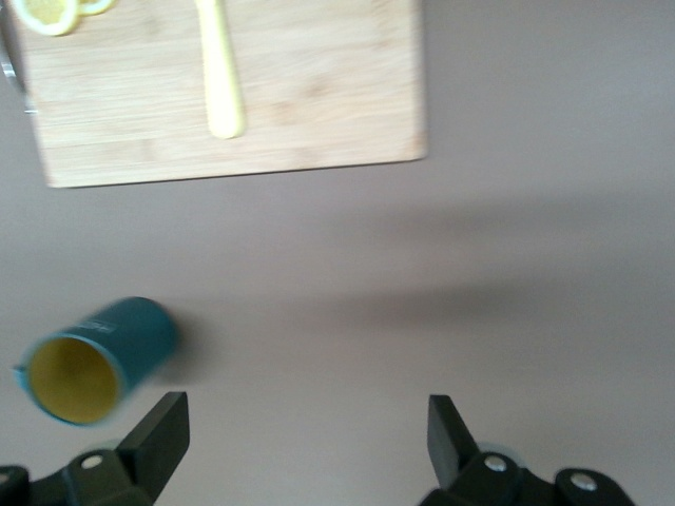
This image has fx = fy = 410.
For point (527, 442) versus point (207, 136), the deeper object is point (527, 442).
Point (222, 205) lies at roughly thirty-seven centimetres from the camera.
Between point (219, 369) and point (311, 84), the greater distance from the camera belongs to point (219, 369).
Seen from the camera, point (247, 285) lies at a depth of thirty-nine centimetres.
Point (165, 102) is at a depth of thirty-five centimetres.
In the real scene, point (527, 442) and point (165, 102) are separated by forty-seven centimetres, point to point.
